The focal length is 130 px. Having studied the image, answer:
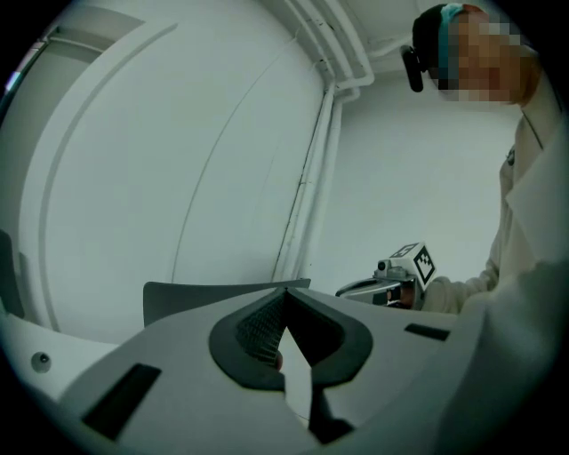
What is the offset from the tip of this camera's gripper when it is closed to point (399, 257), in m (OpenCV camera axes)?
(0.211, 0.009, 0.098)

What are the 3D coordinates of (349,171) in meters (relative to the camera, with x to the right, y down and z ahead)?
(0.589, -0.486, 1.115)

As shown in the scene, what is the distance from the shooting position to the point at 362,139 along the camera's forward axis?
1.143 m

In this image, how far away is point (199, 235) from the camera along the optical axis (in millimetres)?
436

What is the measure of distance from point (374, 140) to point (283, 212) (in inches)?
48.73

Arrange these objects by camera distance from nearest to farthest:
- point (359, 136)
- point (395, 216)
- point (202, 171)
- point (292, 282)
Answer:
point (202, 171) < point (292, 282) < point (395, 216) < point (359, 136)

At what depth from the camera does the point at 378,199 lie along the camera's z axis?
940 mm

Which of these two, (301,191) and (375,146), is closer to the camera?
(301,191)

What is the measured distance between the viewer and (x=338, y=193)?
1111 millimetres

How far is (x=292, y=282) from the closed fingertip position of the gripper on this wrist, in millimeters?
622

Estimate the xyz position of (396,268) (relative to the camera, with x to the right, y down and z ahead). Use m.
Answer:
(0.207, 0.082, 0.200)

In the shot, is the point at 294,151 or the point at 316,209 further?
the point at 316,209

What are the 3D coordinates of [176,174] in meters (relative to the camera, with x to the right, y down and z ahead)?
(-0.350, -0.162, 0.346)

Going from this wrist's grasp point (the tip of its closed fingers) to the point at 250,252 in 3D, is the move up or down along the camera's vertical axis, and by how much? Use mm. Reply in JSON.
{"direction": "down", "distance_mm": 81}

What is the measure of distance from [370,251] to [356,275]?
0.203 metres

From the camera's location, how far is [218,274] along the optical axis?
504mm

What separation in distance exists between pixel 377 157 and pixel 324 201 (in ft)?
2.367

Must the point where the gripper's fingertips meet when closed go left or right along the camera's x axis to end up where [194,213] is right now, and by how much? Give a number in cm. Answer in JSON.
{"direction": "left", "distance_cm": 32.4}

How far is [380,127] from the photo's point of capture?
1.073 meters

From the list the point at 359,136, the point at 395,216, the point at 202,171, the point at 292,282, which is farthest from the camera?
the point at 359,136

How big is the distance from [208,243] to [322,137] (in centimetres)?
100.8

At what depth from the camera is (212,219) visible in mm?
466

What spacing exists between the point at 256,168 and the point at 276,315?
0.608 m

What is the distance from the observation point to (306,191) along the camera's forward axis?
773mm

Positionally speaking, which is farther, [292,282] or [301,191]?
[301,191]

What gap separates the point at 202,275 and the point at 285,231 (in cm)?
49.5

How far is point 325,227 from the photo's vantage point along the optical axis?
1.073 meters
